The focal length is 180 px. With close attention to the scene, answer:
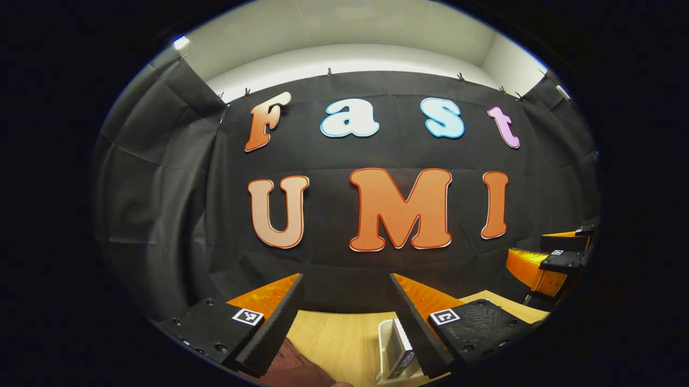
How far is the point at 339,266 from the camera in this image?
0.600 meters

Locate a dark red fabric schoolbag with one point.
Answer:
(293, 368)

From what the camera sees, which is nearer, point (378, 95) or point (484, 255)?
point (484, 255)

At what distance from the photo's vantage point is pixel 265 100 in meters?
0.627

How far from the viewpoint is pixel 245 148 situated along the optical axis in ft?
2.033

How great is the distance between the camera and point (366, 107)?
594mm

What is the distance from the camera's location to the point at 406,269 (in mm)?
554

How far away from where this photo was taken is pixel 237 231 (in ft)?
2.072

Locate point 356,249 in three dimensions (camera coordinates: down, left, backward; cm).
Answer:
(21.2, -4.1, -58.0)

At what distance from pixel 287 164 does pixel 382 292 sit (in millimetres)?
690

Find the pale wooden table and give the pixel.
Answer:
[334, 335]

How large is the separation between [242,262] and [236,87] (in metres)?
1.086

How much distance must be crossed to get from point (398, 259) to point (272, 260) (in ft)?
1.635

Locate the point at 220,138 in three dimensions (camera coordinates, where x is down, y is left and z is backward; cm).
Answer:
(-31.5, 59.5, -63.1)

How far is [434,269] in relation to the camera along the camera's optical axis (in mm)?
506

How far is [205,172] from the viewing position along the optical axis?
0.591m

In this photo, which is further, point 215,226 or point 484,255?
point 215,226

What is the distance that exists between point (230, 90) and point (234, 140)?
47.1 cm
